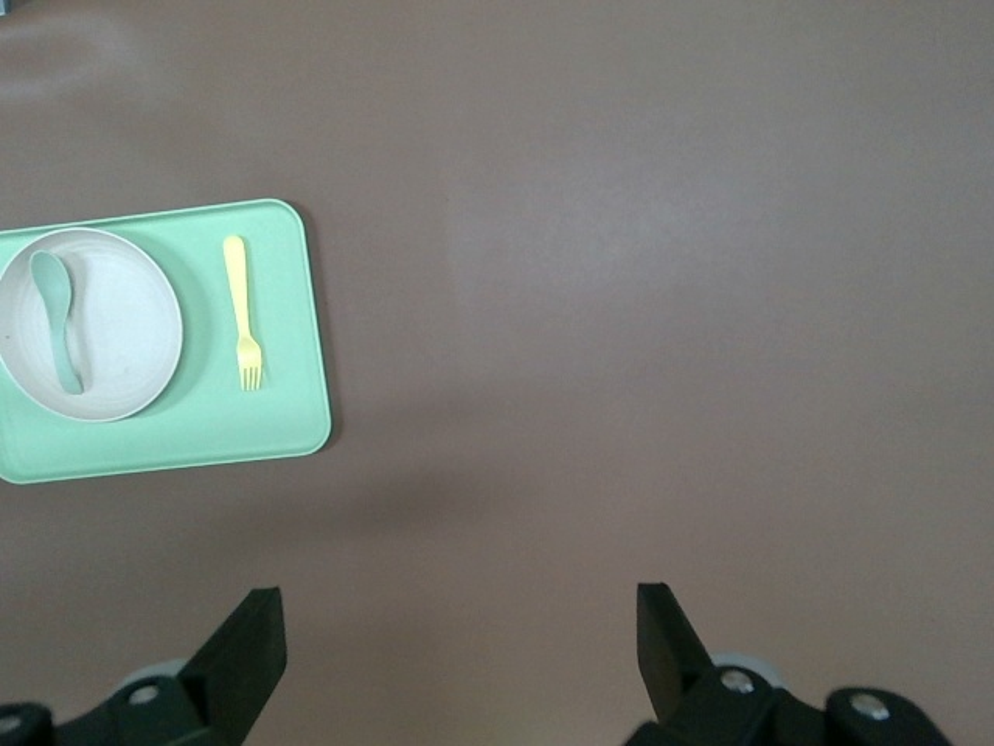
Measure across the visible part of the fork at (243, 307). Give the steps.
True size: about 15.9 cm
Opposite edges: (234, 235), (254, 389)
Apparent size = sqrt((254 - 234)^2 + (389 - 235)^2) = 155 px
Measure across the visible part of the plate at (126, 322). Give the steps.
True size: about 20.0 cm
Opposite edges: (91, 229), (91, 420)
Apparent size = 420 - 229 = 191 px
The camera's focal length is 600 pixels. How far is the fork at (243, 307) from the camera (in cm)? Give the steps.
Depth = focal length * true size / apparent size = 600 * 15.9 / 155 = 61.5 cm
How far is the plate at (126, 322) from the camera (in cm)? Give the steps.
Depth = focal length * true size / apparent size = 600 * 20.0 / 191 = 62.8 cm
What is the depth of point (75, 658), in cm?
67.7
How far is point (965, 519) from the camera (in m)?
0.619
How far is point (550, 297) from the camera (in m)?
0.609
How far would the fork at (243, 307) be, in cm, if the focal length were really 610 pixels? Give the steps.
Depth = focal length * true size / apparent size = 610 * 15.9 / 155 = 62.6 cm
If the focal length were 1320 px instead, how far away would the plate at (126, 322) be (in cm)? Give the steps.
Depth = focal length * true size / apparent size = 1320 * 20.0 / 191 = 138.2 cm
